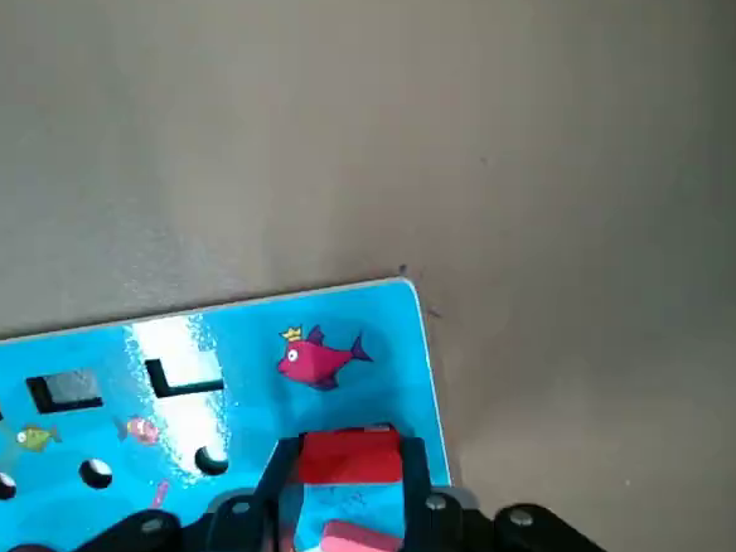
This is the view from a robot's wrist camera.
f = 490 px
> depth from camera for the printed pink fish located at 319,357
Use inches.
6.2
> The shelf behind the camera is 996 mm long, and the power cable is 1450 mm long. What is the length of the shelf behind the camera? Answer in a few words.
996 mm
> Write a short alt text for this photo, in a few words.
Robot gripper over a blue fish-themed board
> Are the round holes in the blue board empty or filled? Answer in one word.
Empty
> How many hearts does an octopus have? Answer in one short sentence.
An octopus has three hearts.
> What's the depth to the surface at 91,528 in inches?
7.2
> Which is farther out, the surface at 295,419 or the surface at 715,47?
surface at 295,419
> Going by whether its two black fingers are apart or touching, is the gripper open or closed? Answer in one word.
Open
